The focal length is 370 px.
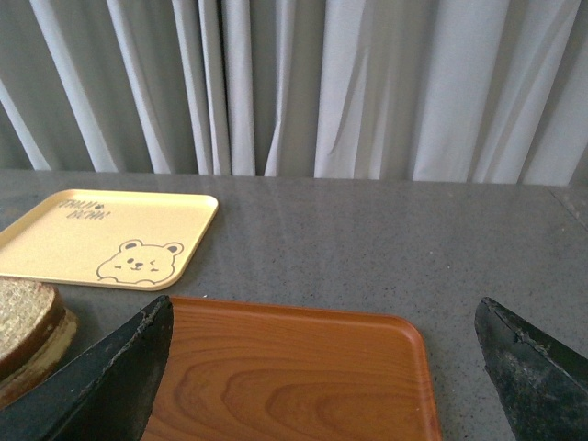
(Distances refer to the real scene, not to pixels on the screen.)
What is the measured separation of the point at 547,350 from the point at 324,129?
1.925 feet

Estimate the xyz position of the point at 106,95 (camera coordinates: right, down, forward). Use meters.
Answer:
(-0.351, -0.242, 0.677)

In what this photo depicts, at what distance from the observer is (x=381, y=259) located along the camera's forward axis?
1.622 feet

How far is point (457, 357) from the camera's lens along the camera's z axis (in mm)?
365

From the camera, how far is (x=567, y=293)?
43.4 centimetres

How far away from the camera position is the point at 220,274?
0.478 meters

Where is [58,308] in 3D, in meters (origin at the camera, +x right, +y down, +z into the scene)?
(-0.221, 0.078, 0.340)

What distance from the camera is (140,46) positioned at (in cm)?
60.1

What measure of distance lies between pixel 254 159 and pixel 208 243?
0.226 meters

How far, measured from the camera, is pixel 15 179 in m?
0.725

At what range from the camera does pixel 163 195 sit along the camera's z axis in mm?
633

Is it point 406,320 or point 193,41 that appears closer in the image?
point 406,320

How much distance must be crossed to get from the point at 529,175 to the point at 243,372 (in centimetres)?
60.0

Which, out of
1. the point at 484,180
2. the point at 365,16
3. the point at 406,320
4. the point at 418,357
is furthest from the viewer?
the point at 484,180

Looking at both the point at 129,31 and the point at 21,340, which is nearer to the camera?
the point at 21,340

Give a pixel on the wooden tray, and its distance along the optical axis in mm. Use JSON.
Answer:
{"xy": [285, 377], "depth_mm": 349}

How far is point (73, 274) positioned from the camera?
1.581 feet

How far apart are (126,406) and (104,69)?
28.64 inches
